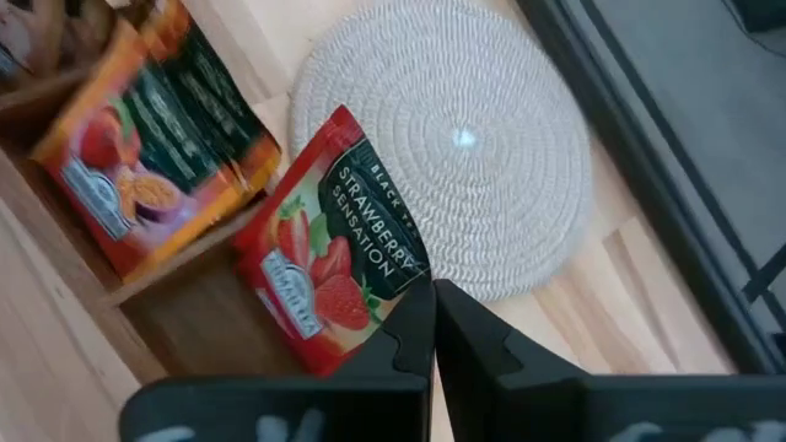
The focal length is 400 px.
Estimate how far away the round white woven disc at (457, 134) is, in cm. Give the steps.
Actual span ~ 19.4 cm
Edges: (335, 28), (576, 237)
Apparent span = sqrt((576 - 335)**2 + (237 - 28)**2) = 319 px
Depth = focal length * actual span / apparent span = 400 * 19.4 / 319 = 24.3 cm
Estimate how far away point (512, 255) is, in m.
0.23
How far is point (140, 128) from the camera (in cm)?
13.5
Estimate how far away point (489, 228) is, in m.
0.23
